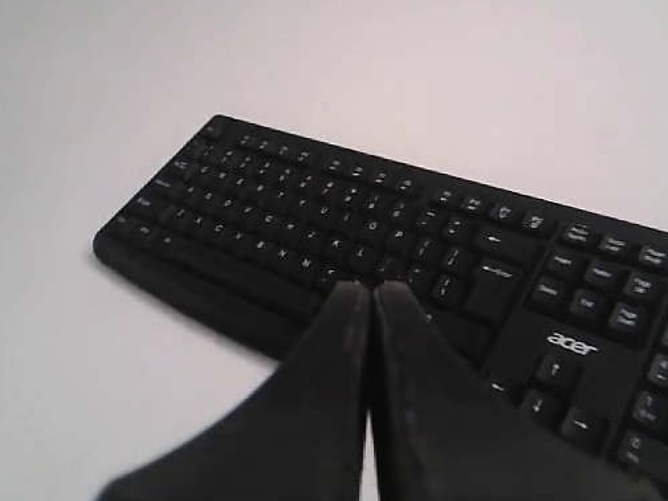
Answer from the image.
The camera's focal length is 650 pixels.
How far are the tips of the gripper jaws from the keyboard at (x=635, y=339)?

About 21.8 cm from the keyboard.

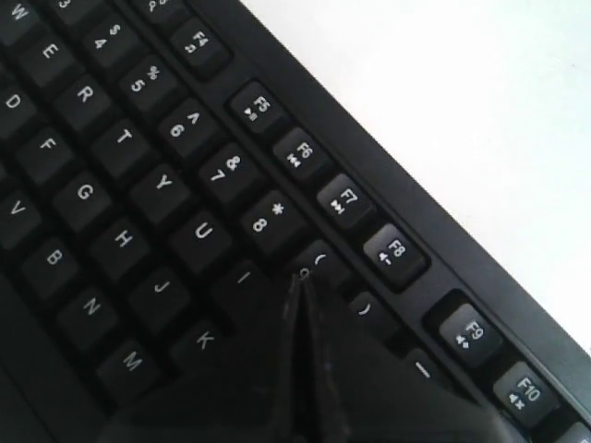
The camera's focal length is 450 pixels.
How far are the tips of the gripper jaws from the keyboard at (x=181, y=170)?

About 5.7 cm from the keyboard.

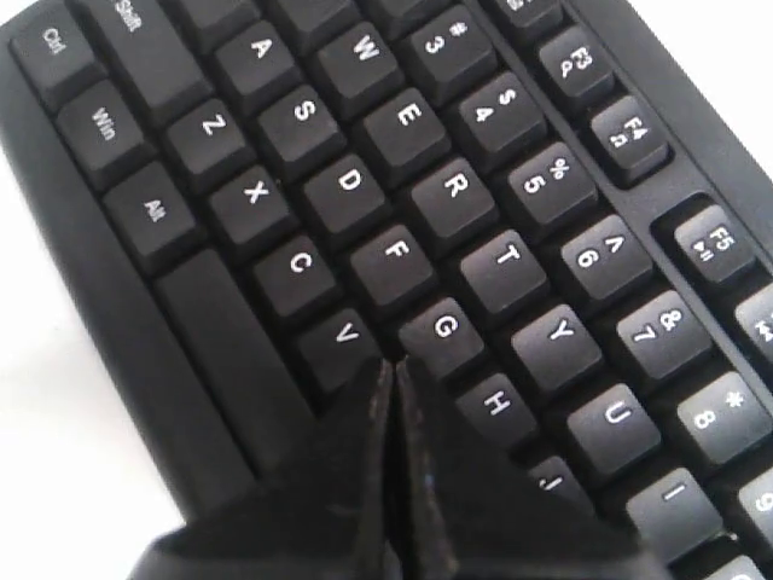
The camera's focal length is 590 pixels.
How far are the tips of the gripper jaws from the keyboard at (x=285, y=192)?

About 5.6 cm from the keyboard.

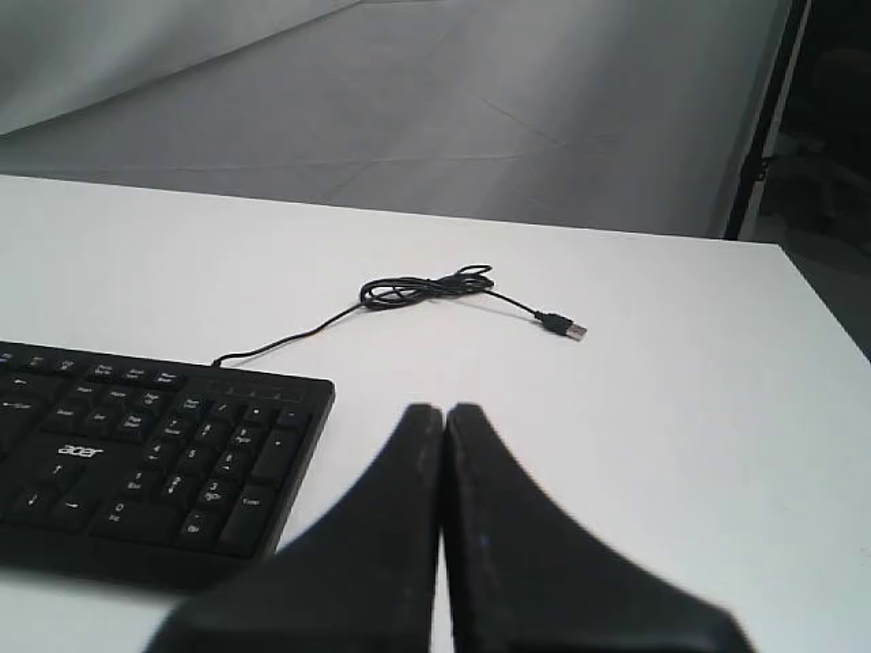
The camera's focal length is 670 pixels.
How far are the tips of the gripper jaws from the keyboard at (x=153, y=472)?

About 26.0 cm from the keyboard.

